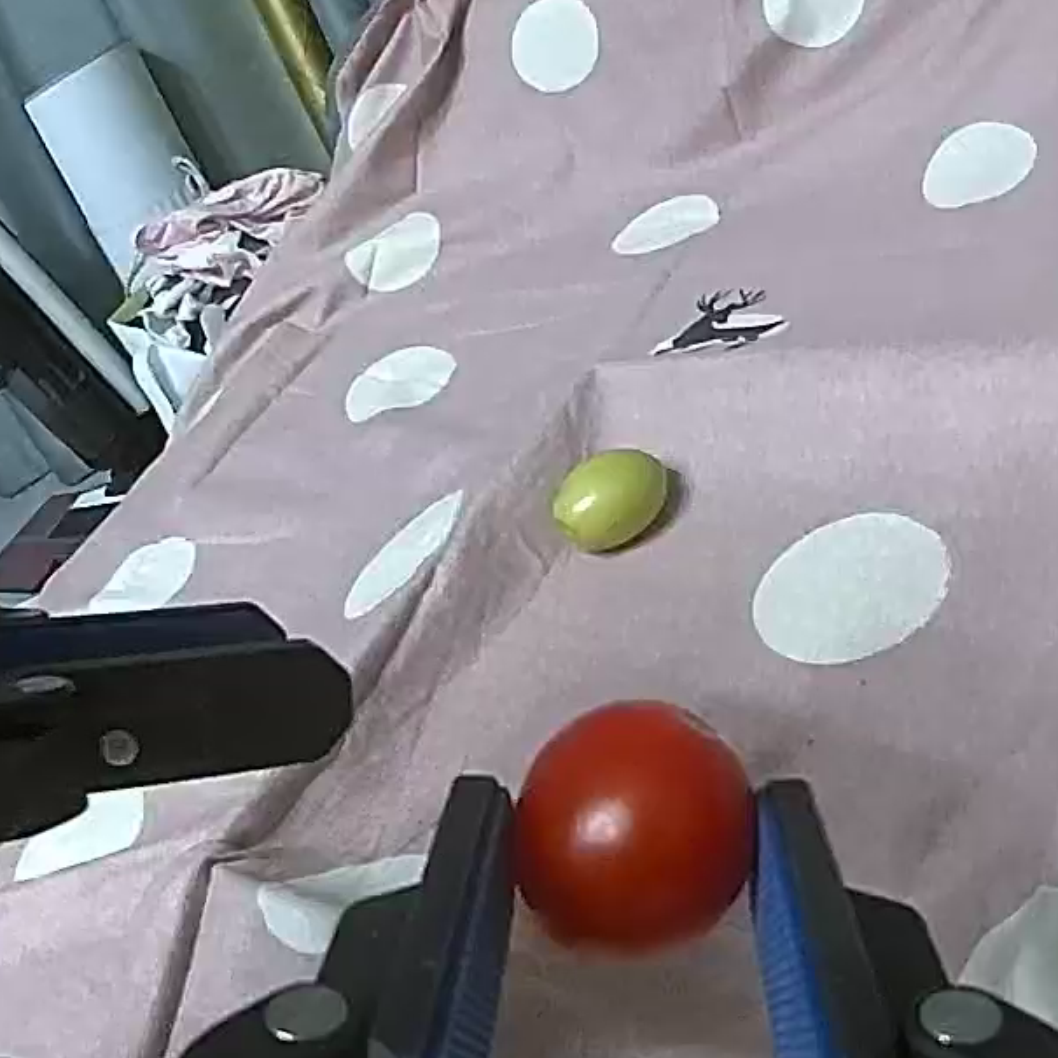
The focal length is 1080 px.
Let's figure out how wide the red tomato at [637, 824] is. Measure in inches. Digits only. 1.0
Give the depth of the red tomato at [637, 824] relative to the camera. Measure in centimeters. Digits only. 10.9
